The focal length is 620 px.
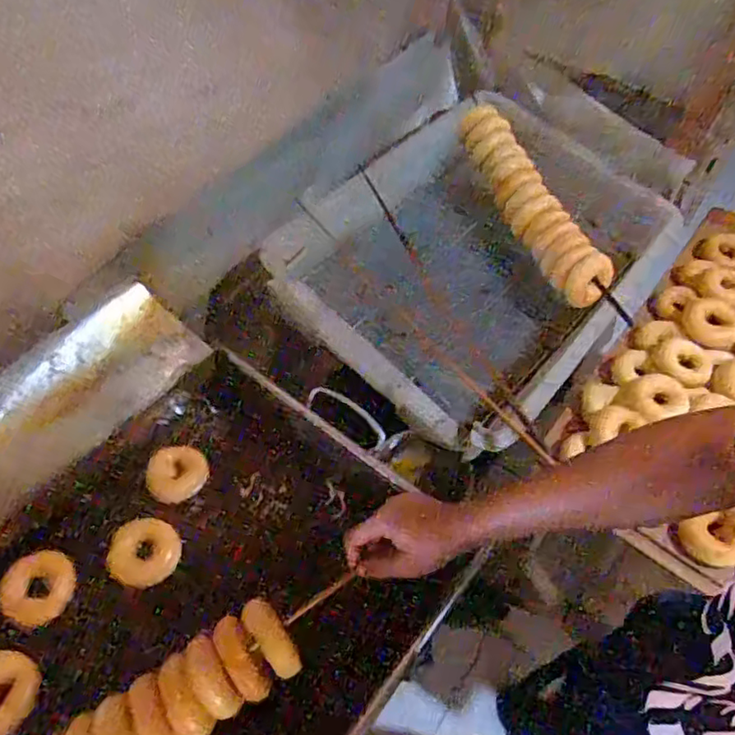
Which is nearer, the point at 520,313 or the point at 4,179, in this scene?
the point at 4,179

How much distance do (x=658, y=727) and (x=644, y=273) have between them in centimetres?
100.9

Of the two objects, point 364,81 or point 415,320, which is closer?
point 364,81

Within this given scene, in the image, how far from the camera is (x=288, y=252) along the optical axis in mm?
1029

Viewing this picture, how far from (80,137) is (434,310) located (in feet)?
1.961

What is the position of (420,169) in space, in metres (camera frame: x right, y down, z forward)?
(0.098, -0.364, 1.134)

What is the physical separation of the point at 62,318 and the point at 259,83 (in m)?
0.402

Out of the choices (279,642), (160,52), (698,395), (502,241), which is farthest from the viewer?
(502,241)

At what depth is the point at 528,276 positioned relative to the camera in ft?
3.464

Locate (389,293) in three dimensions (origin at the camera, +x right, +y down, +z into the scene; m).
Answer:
(0.039, -0.135, 1.113)

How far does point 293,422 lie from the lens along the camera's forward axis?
33.33 inches

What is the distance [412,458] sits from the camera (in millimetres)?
819

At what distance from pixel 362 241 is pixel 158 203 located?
1.196 feet

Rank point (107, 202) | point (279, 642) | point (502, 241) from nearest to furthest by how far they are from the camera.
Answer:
point (279, 642) → point (107, 202) → point (502, 241)

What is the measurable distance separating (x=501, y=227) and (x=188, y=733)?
0.881 m

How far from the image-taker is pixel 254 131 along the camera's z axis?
2.762ft

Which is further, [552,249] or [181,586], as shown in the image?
[552,249]

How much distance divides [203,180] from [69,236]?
198 millimetres

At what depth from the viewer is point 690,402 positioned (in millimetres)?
959

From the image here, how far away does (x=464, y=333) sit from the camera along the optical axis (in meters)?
1.066

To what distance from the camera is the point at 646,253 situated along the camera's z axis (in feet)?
3.880

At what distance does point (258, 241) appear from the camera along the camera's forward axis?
3.184 ft

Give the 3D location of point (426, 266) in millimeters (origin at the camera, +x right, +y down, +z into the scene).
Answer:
(104, -178, 1086)
